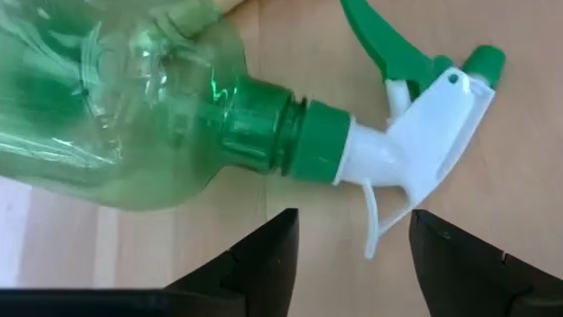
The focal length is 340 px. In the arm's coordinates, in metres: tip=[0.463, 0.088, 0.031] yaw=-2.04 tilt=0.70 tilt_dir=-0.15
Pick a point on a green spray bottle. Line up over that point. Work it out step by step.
Green spray bottle: pixel (127, 108)
Where the gripper would land: (367, 234)
Gap right in the image ≈ -0.062 m
Gap up in the image ≈ 0.032 m
Image right, in the arm's axes = (cos(yaw), sin(yaw)) = (cos(-2.04), sin(-2.04)) = (-0.452, -0.892)
Image up, in the arm's axes = (-sin(yaw), cos(yaw)) = (0.892, -0.452)
Move = gap right · image right + gap up · image up = -0.062 · (-0.452, -0.892) + 0.032 · (0.892, -0.452) = (0.057, 0.041) m
Target = tip + move = (0.463, 0.088) + (0.057, 0.041) = (0.520, 0.129) m
Length of the move = √(0.057² + 0.041²) = 0.070 m
Already lined up (within 0.02 m)? 0.070 ≥ 0.02, so no
